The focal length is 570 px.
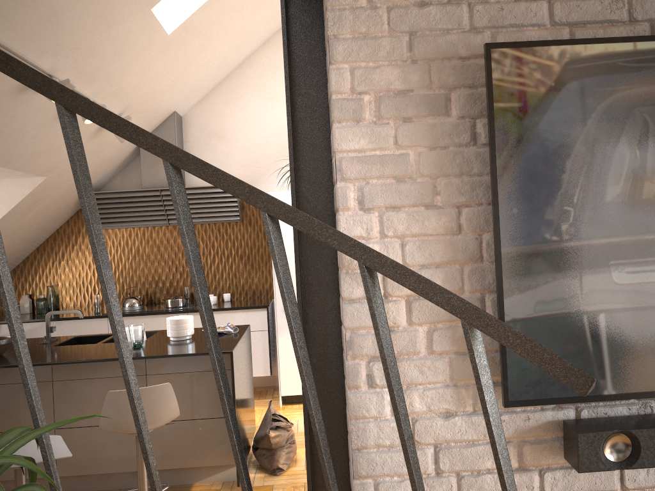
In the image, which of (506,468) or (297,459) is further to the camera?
(297,459)

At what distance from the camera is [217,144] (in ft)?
19.9

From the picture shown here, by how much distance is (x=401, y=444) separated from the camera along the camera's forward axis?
4.05 feet

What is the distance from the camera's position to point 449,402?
136cm

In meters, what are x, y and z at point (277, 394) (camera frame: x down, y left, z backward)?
(1.74, 0.50, -5.68)

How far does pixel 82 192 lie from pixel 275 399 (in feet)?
15.1

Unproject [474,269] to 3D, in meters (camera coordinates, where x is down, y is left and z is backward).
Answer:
(0.12, -0.36, -1.37)

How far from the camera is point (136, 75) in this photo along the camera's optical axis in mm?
4480

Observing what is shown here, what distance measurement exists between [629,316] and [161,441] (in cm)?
320

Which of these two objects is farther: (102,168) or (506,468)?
(102,168)

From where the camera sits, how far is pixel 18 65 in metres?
1.20

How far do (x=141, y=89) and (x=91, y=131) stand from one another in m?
0.54

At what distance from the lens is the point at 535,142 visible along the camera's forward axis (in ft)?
4.26

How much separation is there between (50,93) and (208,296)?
57cm

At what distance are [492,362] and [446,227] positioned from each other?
34cm

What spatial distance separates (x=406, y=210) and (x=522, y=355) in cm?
43

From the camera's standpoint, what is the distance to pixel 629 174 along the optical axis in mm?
1306

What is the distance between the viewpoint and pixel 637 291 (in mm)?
1309

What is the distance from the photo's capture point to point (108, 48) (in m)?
3.84

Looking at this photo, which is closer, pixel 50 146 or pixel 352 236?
pixel 352 236

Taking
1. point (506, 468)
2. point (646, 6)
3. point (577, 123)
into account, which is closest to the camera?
point (506, 468)

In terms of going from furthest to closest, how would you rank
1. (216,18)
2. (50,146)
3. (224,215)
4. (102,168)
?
(224,215)
(102,168)
(216,18)
(50,146)

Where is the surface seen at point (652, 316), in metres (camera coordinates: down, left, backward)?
(0.22, -0.75, -1.31)
